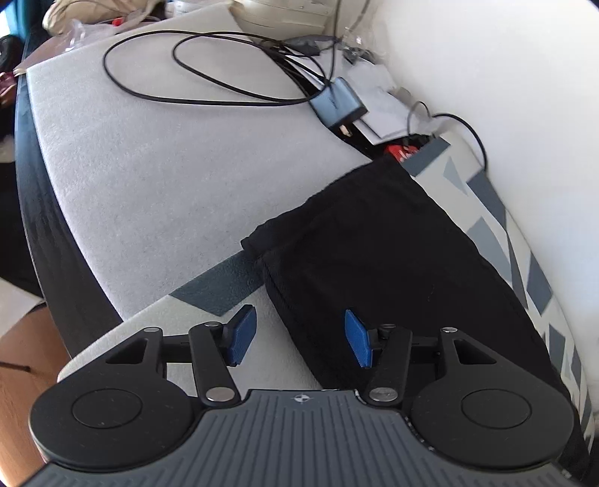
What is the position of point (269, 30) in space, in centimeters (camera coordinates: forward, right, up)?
(38.6, -5.7, 38.2)

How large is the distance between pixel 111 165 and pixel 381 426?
217 millimetres

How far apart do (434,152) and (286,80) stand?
0.240 m

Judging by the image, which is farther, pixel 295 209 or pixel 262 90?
pixel 262 90

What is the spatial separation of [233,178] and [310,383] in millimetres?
154

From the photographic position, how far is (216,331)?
0.322ft

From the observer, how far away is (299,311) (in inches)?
6.42

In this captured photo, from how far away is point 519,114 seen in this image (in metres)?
0.316

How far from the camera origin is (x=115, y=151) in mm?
169

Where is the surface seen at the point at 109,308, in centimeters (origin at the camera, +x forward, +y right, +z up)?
(13.7, -11.6, -3.8)

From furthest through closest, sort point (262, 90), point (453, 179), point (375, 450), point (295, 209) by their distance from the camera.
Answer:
point (453, 179) > point (262, 90) > point (295, 209) > point (375, 450)

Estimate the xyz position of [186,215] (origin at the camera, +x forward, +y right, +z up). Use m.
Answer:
(0.175, -0.077, 0.020)

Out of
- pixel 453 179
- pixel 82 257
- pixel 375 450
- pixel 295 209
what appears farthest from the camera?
pixel 453 179

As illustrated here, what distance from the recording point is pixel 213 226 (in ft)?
0.595

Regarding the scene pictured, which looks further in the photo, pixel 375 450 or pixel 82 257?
pixel 82 257

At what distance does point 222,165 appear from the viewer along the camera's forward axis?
206 millimetres

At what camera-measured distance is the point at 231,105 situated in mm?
238

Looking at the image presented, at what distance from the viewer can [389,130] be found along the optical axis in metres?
0.366

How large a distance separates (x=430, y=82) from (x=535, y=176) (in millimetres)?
252

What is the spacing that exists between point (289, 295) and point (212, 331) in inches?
2.89

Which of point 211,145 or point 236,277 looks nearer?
point 236,277

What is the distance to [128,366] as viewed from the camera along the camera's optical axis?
2.45 inches

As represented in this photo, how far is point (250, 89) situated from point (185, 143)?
0.125 metres
